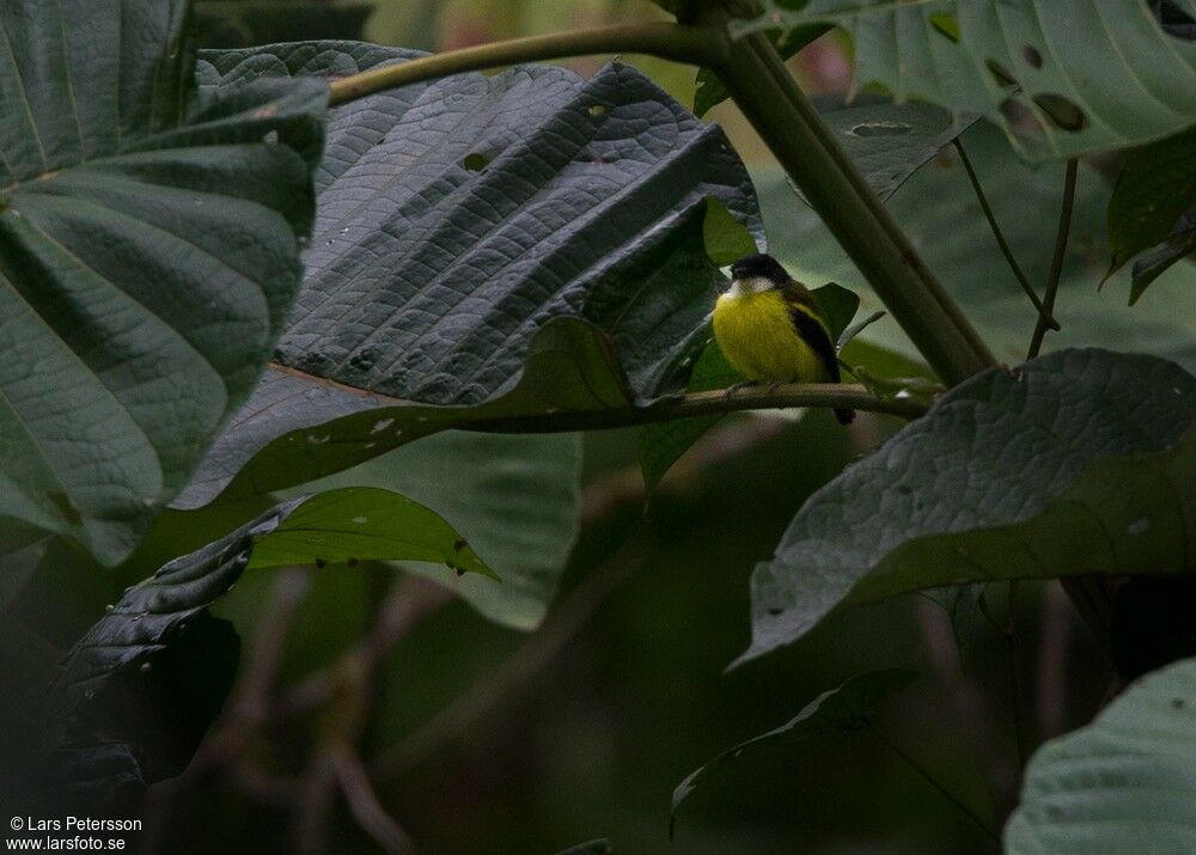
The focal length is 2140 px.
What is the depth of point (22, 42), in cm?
85.7
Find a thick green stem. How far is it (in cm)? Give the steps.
Pixel: (711, 408)
Edges: (459, 426), (922, 404)
Span in the image = sqrt((922 - 459)^2 + (426 - 404)^2) = 464 px
Physical span: about 18.4 cm
Distance = focal length * physical span / span in the image = 2140 * 18.4 / 464 = 84.9 cm
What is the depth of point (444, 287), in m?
0.92
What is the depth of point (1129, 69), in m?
0.77
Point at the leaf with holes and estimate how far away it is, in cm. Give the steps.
Pixel: (481, 249)
Edges: (184, 502), (720, 134)
Span in the image = sqrt((720 - 184)^2 + (502 - 134)^2) = 650 px
Physical span: about 27.9 cm
Distance = focal length * physical span / span in the image = 2140 * 27.9 / 650 = 91.9 cm
